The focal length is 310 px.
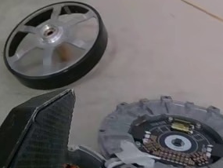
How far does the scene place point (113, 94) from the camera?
219 mm

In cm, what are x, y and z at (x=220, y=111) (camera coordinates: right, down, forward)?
(7.2, 1.8, 19.6)

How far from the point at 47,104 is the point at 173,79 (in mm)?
150

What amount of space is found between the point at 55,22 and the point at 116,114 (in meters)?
0.133

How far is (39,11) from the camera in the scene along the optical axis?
28.7 centimetres

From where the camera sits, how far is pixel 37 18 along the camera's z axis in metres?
0.285

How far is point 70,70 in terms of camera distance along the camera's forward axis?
0.753ft

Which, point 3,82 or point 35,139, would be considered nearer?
point 35,139

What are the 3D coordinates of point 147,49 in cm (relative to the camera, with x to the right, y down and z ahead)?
(3.0, -2.8, 25.4)

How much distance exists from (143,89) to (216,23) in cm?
11.0

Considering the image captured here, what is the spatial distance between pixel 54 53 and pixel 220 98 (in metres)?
0.131

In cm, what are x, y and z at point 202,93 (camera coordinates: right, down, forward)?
(6.3, 0.6, 21.0)

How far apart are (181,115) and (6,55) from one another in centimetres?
14.6

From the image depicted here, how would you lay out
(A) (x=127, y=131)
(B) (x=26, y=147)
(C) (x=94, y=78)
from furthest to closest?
(C) (x=94, y=78), (A) (x=127, y=131), (B) (x=26, y=147)

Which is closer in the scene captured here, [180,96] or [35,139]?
[35,139]

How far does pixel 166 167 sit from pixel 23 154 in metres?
0.090

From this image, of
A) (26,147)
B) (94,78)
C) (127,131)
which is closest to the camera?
(26,147)

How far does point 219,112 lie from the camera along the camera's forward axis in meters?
0.183

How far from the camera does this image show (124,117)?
6.99 inches

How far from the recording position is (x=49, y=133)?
3.24 inches

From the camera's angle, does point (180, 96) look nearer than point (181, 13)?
Yes

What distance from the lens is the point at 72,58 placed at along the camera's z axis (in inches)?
9.51

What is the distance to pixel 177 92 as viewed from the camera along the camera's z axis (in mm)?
212
